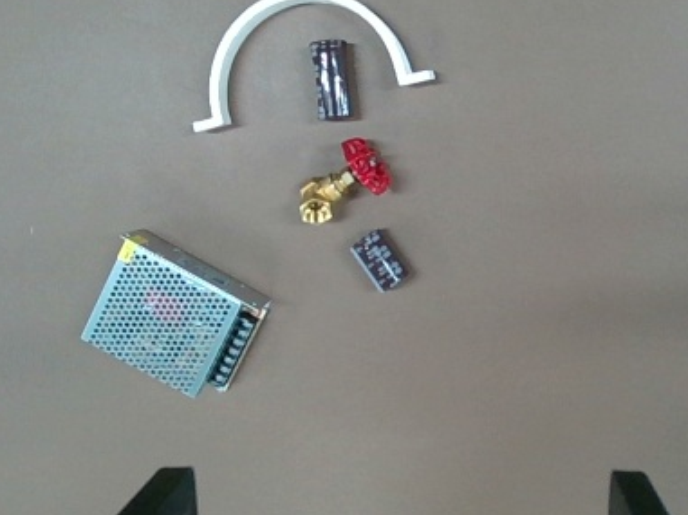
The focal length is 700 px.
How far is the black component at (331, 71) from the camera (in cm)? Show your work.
Real span: about 6.2 cm
Edges: (328, 41), (337, 120)
Span in pixels = sqrt((337 - 328)^2 + (120 - 41)^2) = 80 px
Distance from the camera = focal length * real span / span in pixels = 700 * 6.2 / 80 = 54.2 cm
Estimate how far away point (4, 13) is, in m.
0.581
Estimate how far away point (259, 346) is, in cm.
62.3
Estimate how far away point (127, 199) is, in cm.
60.5
